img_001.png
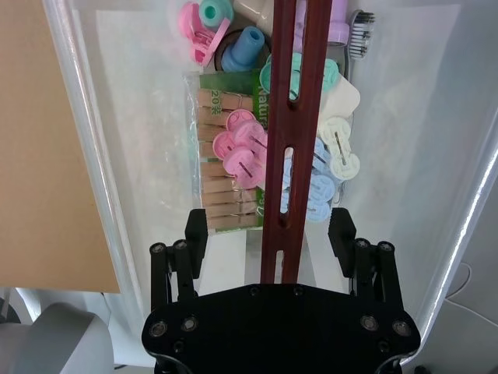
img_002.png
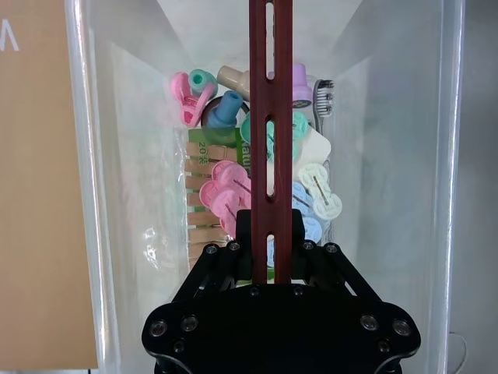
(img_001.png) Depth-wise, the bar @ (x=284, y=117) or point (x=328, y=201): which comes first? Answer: the bar @ (x=284, y=117)
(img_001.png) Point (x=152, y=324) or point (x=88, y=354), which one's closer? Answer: point (x=152, y=324)
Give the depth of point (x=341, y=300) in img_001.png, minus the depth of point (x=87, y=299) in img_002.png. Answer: -33.9 cm
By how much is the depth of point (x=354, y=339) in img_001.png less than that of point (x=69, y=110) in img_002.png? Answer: 29.8 cm
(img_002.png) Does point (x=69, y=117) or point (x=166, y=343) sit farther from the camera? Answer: point (x=69, y=117)
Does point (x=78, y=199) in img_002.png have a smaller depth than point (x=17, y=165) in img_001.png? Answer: no
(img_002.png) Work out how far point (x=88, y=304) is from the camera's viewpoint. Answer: ~45.8 cm
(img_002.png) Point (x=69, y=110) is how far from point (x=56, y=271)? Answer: ~23.5 cm
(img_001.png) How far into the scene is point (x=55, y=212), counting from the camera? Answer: ~40.0 cm
